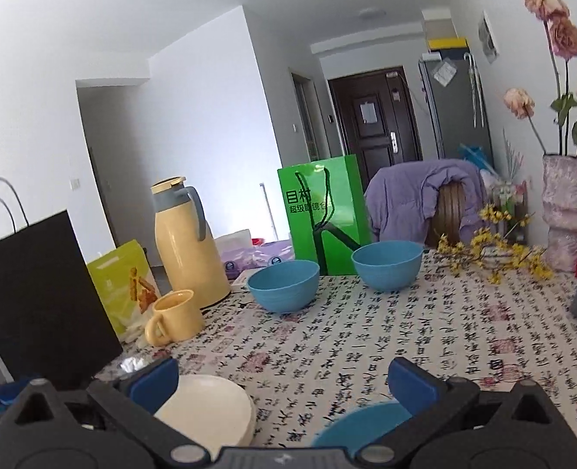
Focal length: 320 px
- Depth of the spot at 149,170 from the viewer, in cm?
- 368.0 centimetres.
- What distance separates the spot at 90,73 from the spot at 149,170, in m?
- 1.468 metres.
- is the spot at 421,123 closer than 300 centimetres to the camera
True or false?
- False.
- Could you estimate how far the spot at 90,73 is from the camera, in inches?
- 100.2 inches.
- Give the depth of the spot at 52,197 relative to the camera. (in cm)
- 224.2 centimetres.
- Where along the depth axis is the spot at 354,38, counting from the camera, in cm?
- 400.7 centimetres.
